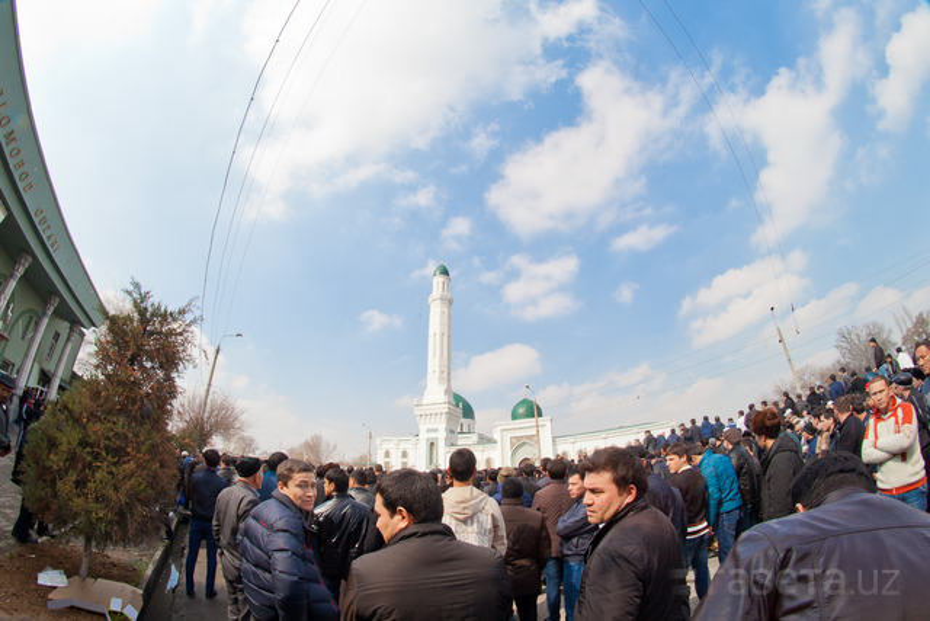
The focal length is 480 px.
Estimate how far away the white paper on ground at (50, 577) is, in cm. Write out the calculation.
Endpoints: (37, 576), (67, 579)
Physical size: about 30.7 cm
Size in pixels = sqrt((67 - 37)^2 + (579 - 576)^2) = 30 px
Depth = focal length * physical size / size in pixels = 480 * 30.7 / 30 = 491.2 cm
